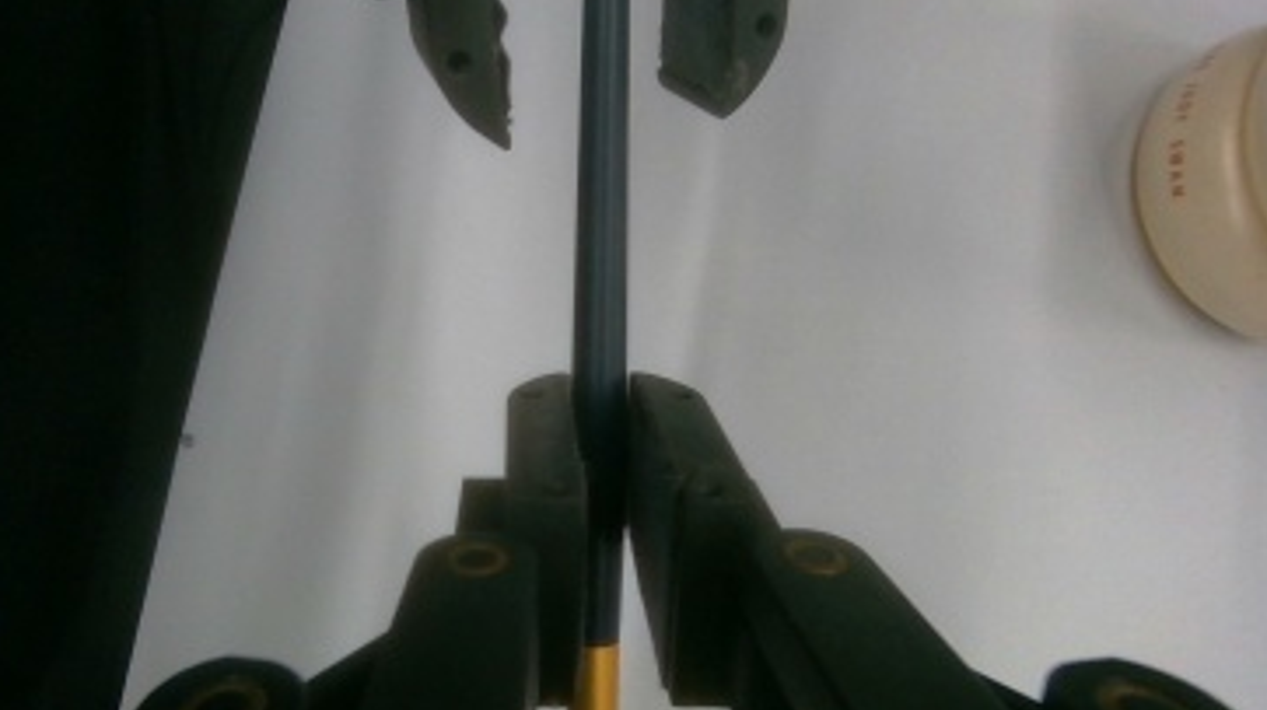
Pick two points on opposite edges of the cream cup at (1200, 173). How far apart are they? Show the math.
Real span ≈ 7.7 cm
Endpoints: (1200, 57), (1200, 313)
Apparent span = 313 - 57 = 256 px
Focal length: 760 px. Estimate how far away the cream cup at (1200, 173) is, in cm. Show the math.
Distance = focal length · real span / apparent span = 760 · 7.7 / 256 = 22.9 cm
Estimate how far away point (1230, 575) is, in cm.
24.1
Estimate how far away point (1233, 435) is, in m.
0.246
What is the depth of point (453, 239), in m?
0.203
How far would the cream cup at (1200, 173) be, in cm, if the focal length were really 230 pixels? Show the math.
Distance = focal length · real span / apparent span = 230 · 7.7 / 256 = 6.9 cm
